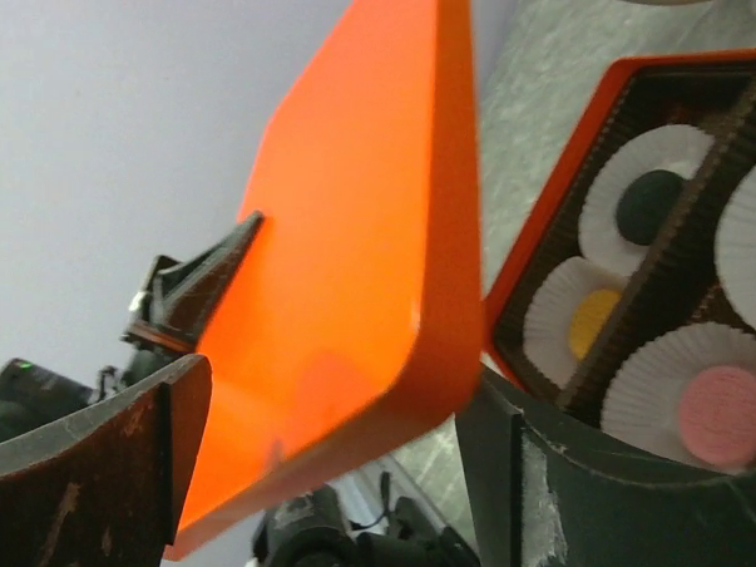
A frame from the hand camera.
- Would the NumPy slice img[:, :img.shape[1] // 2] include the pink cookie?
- no
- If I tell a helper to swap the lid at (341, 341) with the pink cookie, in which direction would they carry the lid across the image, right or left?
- right
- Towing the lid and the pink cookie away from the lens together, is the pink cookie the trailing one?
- no
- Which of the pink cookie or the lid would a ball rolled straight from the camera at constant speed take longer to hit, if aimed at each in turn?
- the pink cookie
